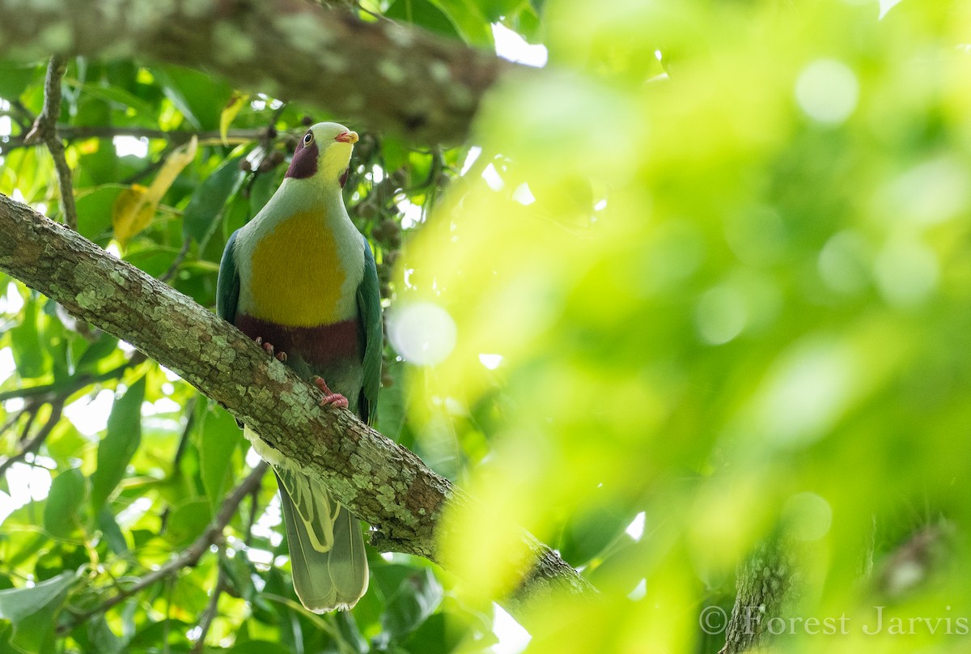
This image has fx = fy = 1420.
Operator: How far back from the lens is the spot at (882, 460)? Roughly is fine.
Robot: 18 inches
Operator: How far back from the lens is the bird? Roughly is fine.
Robot: 36 inches
Operator: How far back from the lens is the tree branch near (53, 138)? Roughly is fine.
Robot: 35 inches
Operator: How far back from the lens is the thin twig near (185, 554)? Roughly is fine.
Robot: 38 inches
